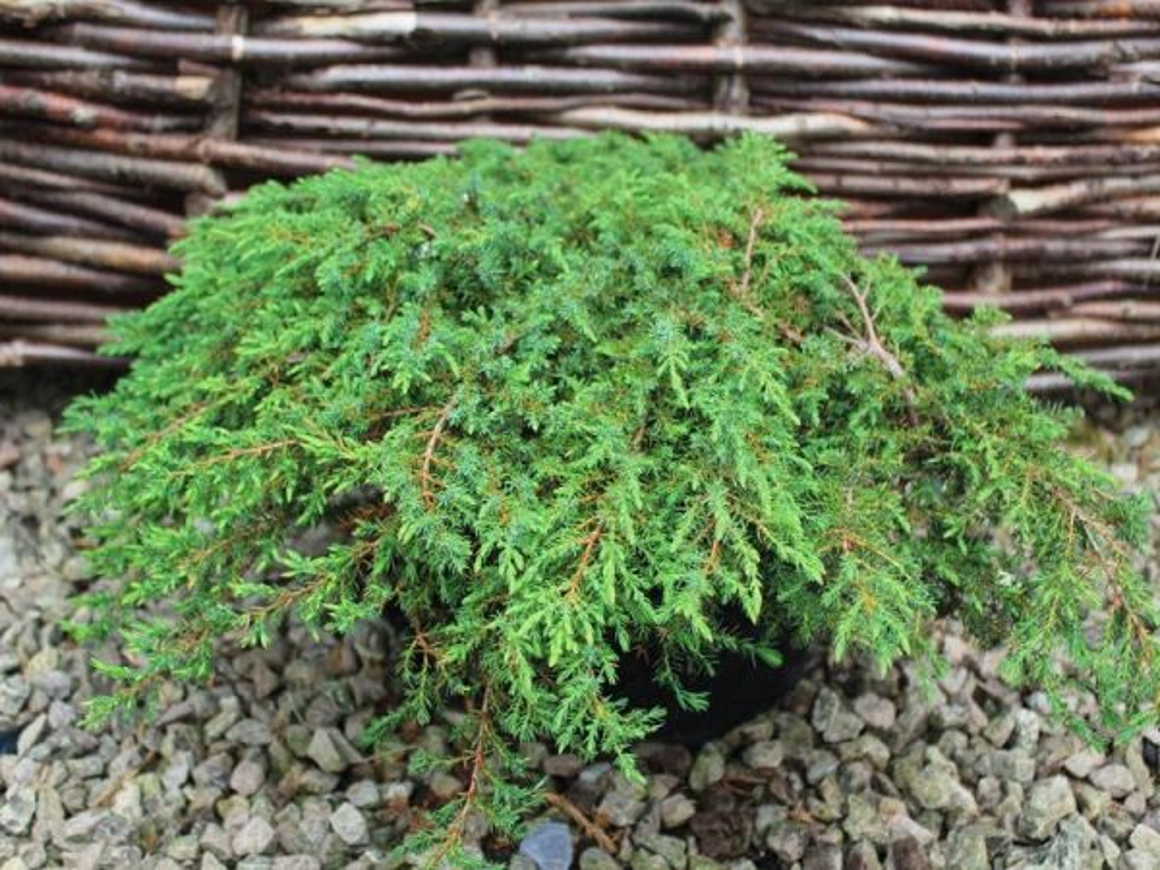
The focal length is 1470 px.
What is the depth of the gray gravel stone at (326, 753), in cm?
74.3
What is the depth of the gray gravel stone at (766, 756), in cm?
74.4
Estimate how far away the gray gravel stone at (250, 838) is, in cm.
70.3
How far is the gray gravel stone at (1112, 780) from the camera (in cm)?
73.6
